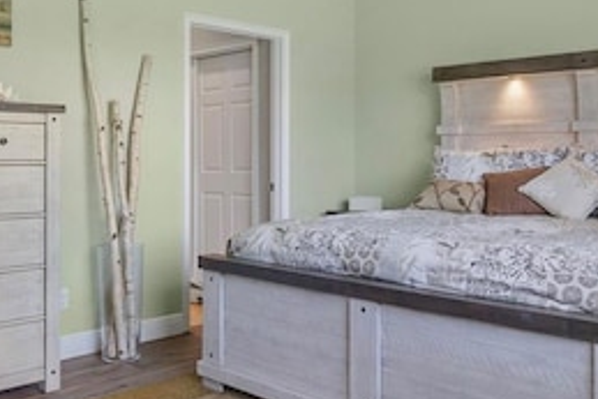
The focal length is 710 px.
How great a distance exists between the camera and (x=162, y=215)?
4.32 m

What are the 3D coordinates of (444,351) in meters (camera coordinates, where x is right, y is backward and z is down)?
(0.48, -2.49, 0.51)

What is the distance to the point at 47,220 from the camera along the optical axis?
3.21m

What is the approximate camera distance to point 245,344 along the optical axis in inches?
126

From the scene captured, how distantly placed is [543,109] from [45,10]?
3.00m

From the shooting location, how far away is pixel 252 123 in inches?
213

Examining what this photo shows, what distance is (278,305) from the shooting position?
3.03m

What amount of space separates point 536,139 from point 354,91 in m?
1.57

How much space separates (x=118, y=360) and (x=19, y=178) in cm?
122

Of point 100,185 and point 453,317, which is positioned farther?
point 100,185

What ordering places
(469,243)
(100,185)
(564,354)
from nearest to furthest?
1. (564,354)
2. (469,243)
3. (100,185)

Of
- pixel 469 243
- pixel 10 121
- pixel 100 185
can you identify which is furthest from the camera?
pixel 100 185

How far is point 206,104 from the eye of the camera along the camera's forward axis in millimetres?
5876

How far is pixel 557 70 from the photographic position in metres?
4.38

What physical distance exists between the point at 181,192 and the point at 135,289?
751mm

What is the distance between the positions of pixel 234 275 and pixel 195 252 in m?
2.77

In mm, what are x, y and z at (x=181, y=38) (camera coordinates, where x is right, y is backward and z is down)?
(-745, -4351, -1011)

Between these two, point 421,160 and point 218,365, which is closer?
point 218,365

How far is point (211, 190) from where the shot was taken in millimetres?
5925

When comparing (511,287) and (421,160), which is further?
(421,160)

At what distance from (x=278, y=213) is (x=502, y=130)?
1.63 meters

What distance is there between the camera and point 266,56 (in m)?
5.24

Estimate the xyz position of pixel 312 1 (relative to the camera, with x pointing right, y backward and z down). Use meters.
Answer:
(0.09, -5.22, -1.47)
